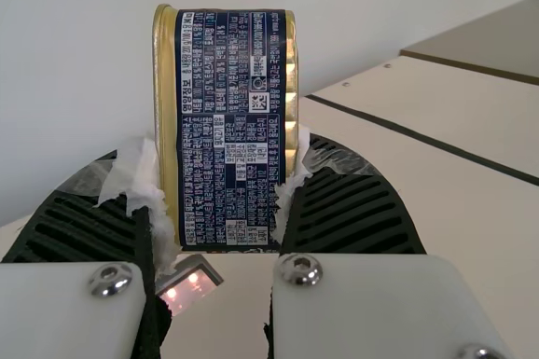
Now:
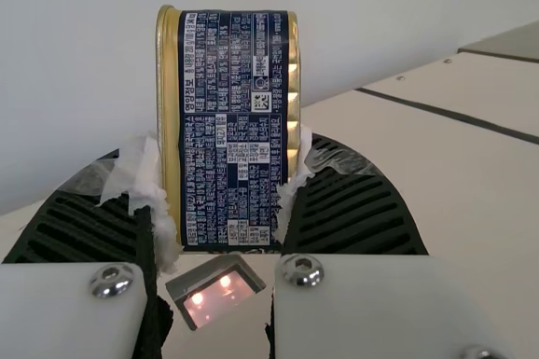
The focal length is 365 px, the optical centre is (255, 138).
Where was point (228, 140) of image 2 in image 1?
moved
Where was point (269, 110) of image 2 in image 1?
moved
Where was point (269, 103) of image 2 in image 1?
moved
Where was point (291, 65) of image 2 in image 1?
moved
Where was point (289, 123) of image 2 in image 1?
moved
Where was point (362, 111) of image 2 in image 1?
[311, 119]
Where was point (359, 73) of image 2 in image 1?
[311, 79]
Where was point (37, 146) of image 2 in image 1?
[24, 168]
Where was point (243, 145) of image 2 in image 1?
moved
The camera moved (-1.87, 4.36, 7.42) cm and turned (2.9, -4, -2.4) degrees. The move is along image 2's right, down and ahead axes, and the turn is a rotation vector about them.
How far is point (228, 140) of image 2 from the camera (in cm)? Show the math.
In image 1: it moved, so can't triangulate
Depth by eye ≈ 11.3 cm
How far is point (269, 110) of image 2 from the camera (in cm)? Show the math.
In image 1: it moved, so can't triangulate
Depth by eye ≈ 11.2 cm
